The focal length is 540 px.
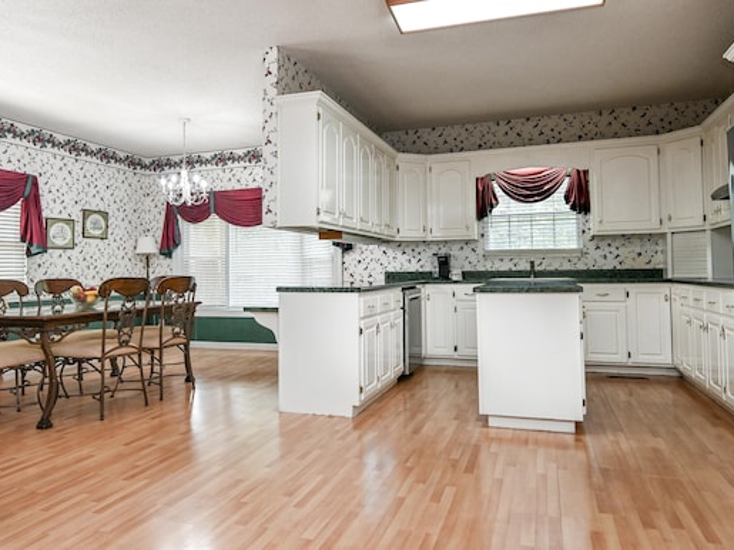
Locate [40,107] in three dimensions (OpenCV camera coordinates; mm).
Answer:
(-3274, -1679, 5247)

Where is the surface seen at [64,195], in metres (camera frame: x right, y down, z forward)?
(-3.59, -0.94, 6.24)

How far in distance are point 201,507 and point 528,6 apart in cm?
326

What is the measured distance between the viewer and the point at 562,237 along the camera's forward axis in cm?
611

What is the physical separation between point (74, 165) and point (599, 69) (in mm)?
5788

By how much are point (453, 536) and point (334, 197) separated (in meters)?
2.89

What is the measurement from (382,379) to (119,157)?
5.07 m

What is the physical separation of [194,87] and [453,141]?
3079 mm

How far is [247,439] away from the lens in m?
3.31

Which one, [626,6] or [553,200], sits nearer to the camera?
[626,6]

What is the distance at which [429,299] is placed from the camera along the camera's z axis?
5.94 m

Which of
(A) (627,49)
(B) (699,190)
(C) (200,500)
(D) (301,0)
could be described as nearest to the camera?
(C) (200,500)

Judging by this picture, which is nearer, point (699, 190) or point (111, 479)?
point (111, 479)

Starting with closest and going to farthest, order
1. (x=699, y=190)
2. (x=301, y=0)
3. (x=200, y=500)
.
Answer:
(x=200, y=500), (x=301, y=0), (x=699, y=190)

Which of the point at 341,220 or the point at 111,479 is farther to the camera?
the point at 341,220

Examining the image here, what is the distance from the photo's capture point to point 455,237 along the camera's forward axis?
616cm

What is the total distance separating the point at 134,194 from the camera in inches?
294

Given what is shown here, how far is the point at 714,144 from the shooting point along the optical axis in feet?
16.5

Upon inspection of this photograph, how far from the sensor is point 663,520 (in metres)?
2.24

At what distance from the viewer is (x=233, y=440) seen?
10.7 ft

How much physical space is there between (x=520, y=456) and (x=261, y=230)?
516 centimetres

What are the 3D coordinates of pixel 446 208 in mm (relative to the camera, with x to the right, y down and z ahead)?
(892, -748, 6208)

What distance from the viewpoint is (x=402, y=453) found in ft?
10.1
